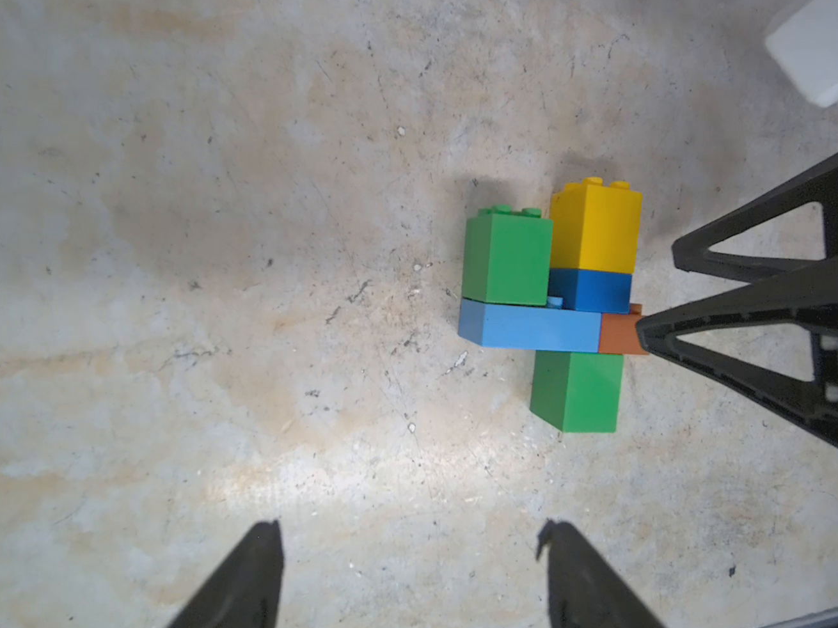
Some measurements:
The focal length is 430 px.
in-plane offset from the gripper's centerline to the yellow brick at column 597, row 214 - right: 9.2 centimeters, then up: 2.7 centimeters
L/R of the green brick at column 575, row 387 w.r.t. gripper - right
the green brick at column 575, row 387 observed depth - 20.5 centimeters
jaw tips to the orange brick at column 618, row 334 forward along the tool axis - 11.0 centimeters
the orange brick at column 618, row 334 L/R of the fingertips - right
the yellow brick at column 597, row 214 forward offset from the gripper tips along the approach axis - 12.9 centimeters
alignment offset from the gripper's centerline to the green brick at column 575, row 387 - right: 8.5 centimeters, then down: 4.4 centimeters
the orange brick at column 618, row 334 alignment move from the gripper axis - right: 10.5 centimeters, then down: 2.3 centimeters
